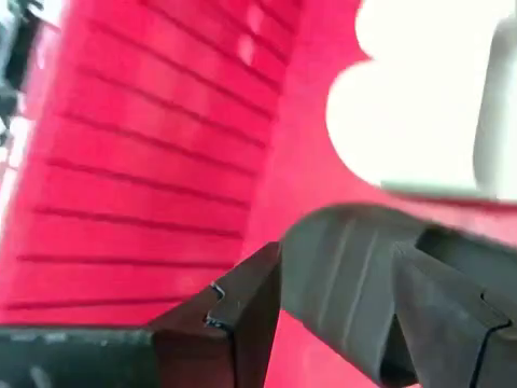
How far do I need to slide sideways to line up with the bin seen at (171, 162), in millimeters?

125 millimeters left.

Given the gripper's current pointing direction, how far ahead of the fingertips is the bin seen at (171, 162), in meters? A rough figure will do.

0.19 meters.

